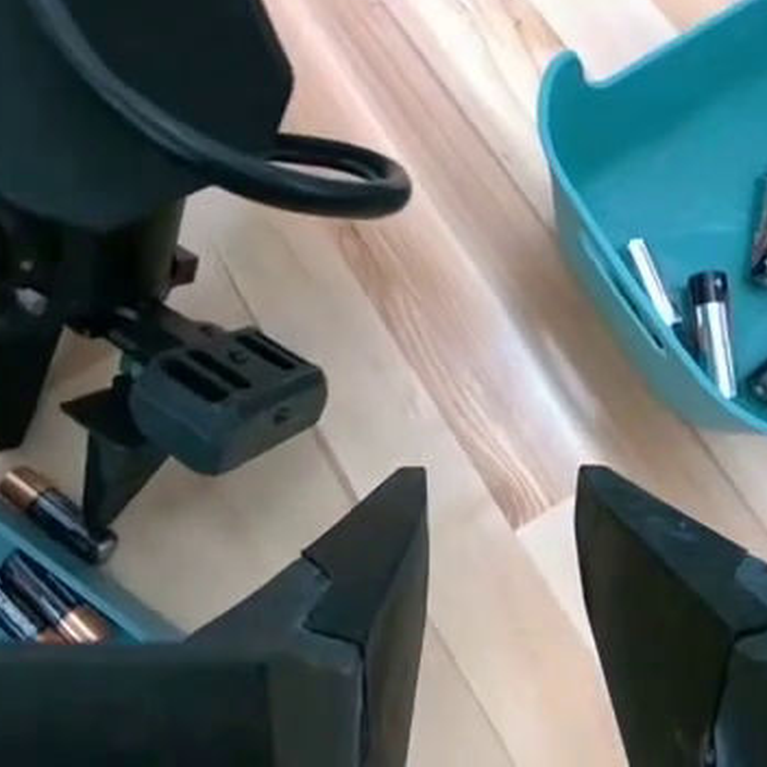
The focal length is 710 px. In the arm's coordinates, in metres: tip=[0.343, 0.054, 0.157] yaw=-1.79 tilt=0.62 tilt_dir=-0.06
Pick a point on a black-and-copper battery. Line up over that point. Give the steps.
Black-and-copper battery: at (31, 493)
Going straight down, the gripper lands at: (507, 533)
Error right in the picture ~ -0.185 m
Error up in the picture ~ 0.014 m
Picture right, in the arm's axes = (cos(yaw), sin(yaw)) = (cos(-1.79), sin(-1.79)) = (-0.217, -0.976)
Picture up, in the arm's axes = (-sin(yaw), cos(yaw)) = (0.976, -0.217)
Move = error right * picture right + error up * picture up = -0.185 * (-0.217, -0.976) + 0.014 * (0.976, -0.217) = (0.054, 0.178) m
Target = tip + move = (0.343, 0.054) + (0.054, 0.178) = (0.397, 0.232) m
Length of the move = sqrt(0.054**2 + 0.178**2) = 0.186 m
Lined up before the move (within 0.02 m)? 0.186 >= 0.02, so no
